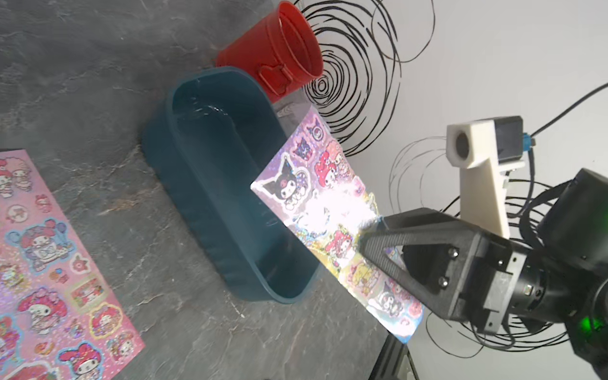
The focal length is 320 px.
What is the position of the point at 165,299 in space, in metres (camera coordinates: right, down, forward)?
(-0.128, 0.096, 0.307)

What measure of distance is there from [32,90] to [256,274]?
0.746 feet

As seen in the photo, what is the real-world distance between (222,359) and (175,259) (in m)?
0.108

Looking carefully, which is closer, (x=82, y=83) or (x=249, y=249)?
(x=82, y=83)

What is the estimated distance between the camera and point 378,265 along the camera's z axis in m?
0.226

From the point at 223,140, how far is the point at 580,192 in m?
0.368

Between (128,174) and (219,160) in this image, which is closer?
(128,174)

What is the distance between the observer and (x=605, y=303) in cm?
23.1

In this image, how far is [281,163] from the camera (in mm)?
196

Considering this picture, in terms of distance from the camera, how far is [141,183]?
0.324m

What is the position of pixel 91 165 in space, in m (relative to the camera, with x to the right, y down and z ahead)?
(-0.180, -0.019, 0.292)

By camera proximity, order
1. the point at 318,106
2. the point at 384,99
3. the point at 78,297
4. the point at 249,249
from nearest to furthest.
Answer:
1. the point at 78,297
2. the point at 249,249
3. the point at 384,99
4. the point at 318,106

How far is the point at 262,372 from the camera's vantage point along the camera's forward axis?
36.8 cm

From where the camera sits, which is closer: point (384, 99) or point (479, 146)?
point (479, 146)

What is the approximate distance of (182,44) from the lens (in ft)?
1.390

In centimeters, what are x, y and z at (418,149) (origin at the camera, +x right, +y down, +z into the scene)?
(22.5, -7.2, 62.0)

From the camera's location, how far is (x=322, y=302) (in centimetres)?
50.3

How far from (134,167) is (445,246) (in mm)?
286

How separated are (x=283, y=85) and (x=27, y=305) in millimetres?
328

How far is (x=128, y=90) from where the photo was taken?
13.46 inches

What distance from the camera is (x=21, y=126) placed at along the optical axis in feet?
0.858

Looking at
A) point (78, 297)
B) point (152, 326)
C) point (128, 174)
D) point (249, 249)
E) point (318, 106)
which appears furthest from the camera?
point (318, 106)

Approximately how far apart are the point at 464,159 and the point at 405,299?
0.361 feet
